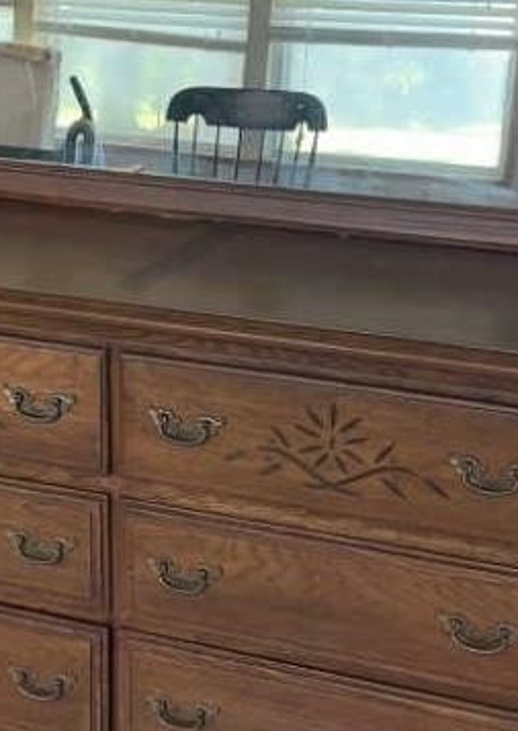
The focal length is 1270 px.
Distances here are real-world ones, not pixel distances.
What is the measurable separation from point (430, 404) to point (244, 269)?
14.2 inches

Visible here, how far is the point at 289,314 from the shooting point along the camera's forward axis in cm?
158

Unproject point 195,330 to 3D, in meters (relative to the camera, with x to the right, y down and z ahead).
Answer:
(-0.08, -0.04, 1.56)

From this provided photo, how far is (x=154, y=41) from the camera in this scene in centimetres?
197

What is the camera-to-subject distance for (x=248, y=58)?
6.33 feet

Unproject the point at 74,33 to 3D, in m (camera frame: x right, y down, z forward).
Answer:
(-0.30, -0.53, 2.01)

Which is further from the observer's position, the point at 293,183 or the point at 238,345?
the point at 293,183

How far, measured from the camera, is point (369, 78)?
1875mm

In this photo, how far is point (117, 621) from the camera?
180 centimetres

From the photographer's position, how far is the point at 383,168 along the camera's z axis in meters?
1.90

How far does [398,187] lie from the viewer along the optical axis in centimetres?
190

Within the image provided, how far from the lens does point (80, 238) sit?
1892 mm

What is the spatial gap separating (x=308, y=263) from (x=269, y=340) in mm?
290

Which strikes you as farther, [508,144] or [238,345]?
[508,144]

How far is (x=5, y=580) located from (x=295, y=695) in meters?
0.44

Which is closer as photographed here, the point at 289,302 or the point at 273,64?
the point at 289,302

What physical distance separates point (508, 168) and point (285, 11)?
1.35 ft

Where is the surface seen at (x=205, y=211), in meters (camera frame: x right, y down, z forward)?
(-0.08, -0.24, 1.98)

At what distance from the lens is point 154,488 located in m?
1.71

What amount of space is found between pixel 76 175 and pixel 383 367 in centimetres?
75

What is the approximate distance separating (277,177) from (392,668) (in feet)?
2.42
